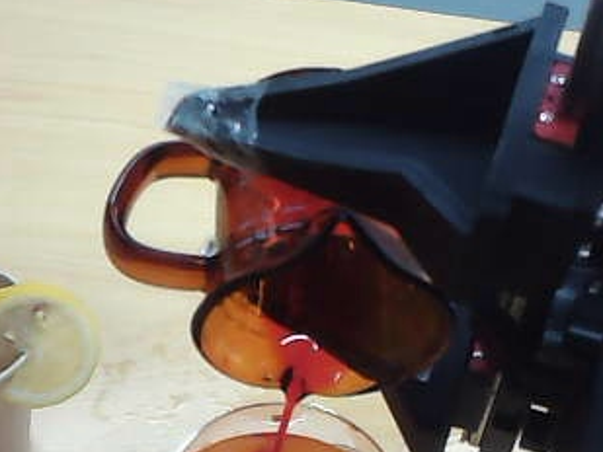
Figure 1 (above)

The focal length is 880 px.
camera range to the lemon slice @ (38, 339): 15.0 in.
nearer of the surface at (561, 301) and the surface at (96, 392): The surface at (561, 301).
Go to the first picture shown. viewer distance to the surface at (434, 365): 8.6 in.
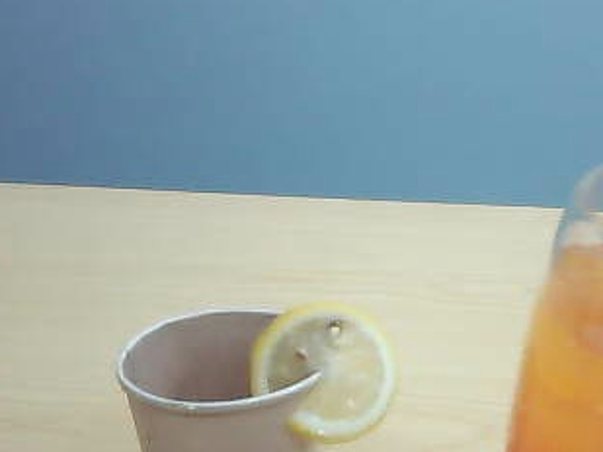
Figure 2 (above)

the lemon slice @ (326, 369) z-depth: 12.0 in.
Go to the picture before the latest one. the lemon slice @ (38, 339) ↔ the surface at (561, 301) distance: 10.2 in.
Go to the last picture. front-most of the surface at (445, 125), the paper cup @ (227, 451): The paper cup @ (227, 451).
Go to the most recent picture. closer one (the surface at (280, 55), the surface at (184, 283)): The surface at (184, 283).
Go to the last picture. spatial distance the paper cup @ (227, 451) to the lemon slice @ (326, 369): 1.7 in.
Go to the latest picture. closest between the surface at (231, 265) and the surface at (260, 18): The surface at (231, 265).
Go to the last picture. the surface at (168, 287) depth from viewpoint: 24.0 in.
